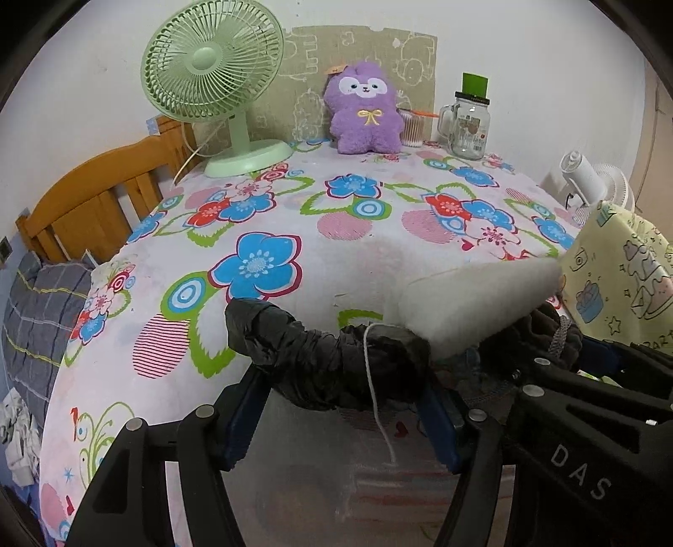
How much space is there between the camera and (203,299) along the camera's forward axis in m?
0.188

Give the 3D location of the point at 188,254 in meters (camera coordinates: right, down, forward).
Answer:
(-0.154, -0.040, 0.231)

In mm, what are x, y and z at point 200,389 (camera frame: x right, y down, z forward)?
(-86, 60, 137)

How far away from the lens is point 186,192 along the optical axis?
352 mm

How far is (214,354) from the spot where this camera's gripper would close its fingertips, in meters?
0.086

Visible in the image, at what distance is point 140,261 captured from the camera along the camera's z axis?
229 millimetres

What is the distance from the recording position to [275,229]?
25.0 cm

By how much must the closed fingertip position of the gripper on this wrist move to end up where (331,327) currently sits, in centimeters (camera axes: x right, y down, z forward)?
(-0.5, -1.3, 3.8)

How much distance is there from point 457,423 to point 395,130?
474 millimetres

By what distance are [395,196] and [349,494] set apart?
0.296 meters

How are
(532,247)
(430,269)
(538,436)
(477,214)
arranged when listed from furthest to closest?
(477,214) > (532,247) > (430,269) > (538,436)

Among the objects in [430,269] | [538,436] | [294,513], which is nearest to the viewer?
[538,436]

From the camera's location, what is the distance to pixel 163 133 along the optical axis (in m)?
0.391

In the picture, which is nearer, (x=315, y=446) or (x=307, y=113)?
(x=315, y=446)

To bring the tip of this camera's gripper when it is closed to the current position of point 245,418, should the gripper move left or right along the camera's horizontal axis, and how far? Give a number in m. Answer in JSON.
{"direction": "left", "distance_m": 0.033}

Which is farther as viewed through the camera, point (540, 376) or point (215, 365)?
point (215, 365)

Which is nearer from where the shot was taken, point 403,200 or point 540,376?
point 540,376

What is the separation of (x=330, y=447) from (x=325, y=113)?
591mm

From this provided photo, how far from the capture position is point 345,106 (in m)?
0.375

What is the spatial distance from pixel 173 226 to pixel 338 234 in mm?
217

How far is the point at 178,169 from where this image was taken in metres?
0.462

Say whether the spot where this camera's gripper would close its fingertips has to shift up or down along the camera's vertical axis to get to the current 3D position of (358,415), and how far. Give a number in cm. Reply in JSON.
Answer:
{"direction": "down", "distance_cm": 3.0}

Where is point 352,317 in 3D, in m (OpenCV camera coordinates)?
(0.009, 0.016, 0.173)

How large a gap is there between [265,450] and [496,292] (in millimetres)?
131

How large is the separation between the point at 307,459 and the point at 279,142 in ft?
1.667

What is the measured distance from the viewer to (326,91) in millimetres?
389

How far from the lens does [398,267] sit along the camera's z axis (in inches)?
8.08
